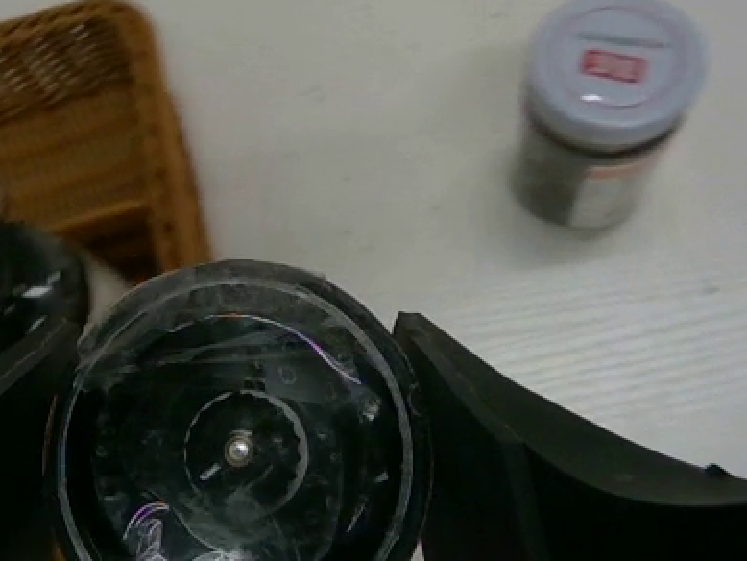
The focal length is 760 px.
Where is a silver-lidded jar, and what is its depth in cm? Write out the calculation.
Location: (619, 62)
Endpoints: (525, 95), (678, 124)
Span in the image = sqrt((678 - 525)**2 + (124 - 95)**2) = 156 px
Real span ~ 5.4 cm
Depth = focal length * real span / span in the image = 760 * 5.4 / 156 = 26.3 cm
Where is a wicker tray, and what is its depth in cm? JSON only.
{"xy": [56, 97], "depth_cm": 42.8}
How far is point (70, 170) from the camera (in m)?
0.417
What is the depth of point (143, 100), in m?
0.358
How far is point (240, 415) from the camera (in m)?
0.116
